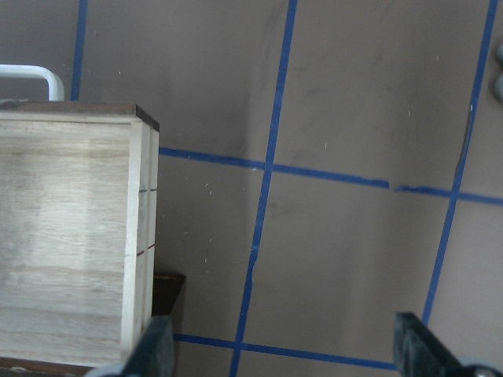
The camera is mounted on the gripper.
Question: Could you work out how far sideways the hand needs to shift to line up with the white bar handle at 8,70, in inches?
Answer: Just about 8.6 in left.

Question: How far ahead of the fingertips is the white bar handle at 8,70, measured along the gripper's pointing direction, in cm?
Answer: The white bar handle at 8,70: 15.7 cm.

